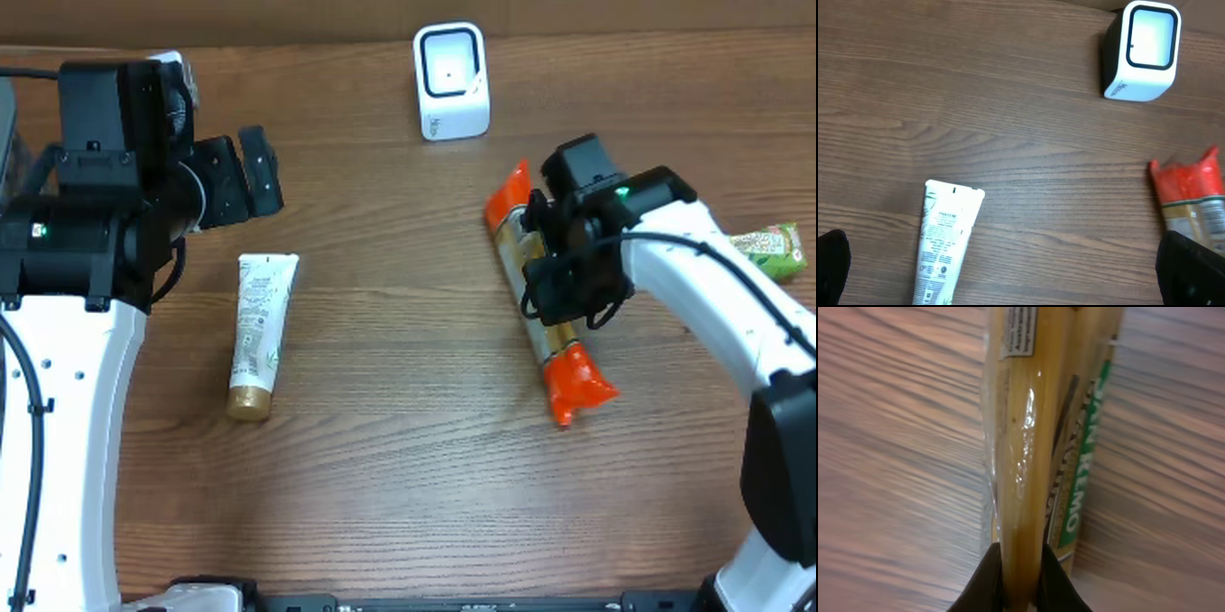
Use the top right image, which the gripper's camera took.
Which side of the fingers is the cream tube at column 945, row 242 on, and how far over (cm)? Tell me briefly.
=> That's 6.4 centimetres left.
Estimate depth: the cream tube at column 945, row 242. Use cm. Tell me briefly.
=> I'd estimate 34.6 centimetres.
